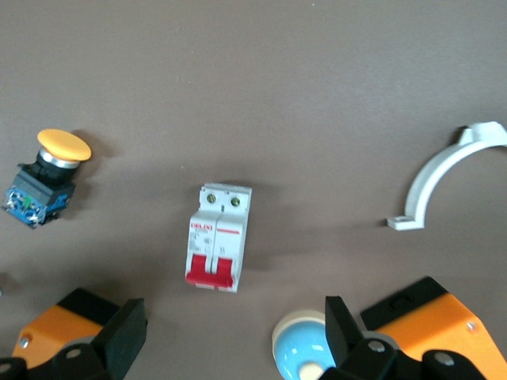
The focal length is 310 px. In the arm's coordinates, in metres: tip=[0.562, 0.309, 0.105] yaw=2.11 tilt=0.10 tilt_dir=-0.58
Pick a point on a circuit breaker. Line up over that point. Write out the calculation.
Circuit breaker: at (218, 238)
Spot straight below the gripper: (252, 240)
Error right in the picture ≈ -0.017 m
Error up in the picture ≈ 0.022 m
Picture right, in the arm's axes = (cos(yaw), sin(yaw)) = (cos(2.11), sin(2.11)) = (-0.513, 0.858)
Picture up, in the arm's axes = (-sin(yaw), cos(yaw)) = (-0.858, -0.513)
Move = error right × picture right + error up × picture up = -0.017 × (-0.513, 0.858) + 0.022 × (-0.858, -0.513) = (-0.010, -0.026) m
New position = tip + move = (0.562, 0.309) + (-0.010, -0.026) = (0.552, 0.283) m
Distance to move = √((-0.010)² + (-0.026)²) = 0.028 m
Lined up already (within 0.02 m)? 0.028 ≥ 0.02, so no
